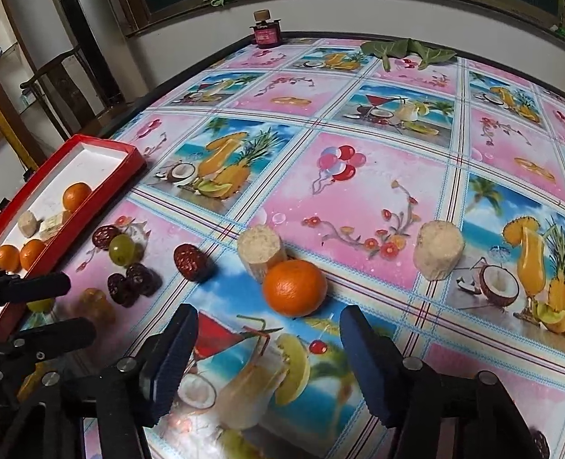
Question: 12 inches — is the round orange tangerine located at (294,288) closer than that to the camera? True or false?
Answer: True.

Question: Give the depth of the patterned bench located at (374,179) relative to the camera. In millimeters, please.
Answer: Roughly 211 millimeters.

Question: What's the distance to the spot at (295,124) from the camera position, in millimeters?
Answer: It's roughly 280 millimeters from the lens.

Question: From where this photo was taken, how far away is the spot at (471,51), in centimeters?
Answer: The depth is 78.7 centimeters.

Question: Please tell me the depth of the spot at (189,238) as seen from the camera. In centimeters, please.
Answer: About 20.7 centimeters.

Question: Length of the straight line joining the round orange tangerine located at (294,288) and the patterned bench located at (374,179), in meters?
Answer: About 0.121 meters.

